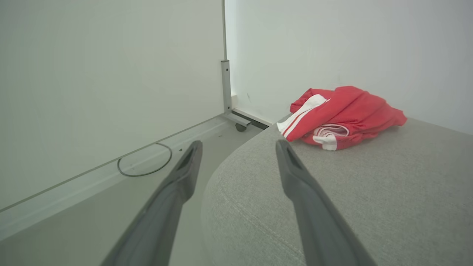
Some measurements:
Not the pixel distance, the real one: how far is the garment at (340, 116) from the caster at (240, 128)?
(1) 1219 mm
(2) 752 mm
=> (2)
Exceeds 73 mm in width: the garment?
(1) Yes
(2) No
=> (1)
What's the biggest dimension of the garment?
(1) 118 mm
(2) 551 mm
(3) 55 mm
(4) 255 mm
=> (4)
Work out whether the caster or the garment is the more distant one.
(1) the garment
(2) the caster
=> (2)
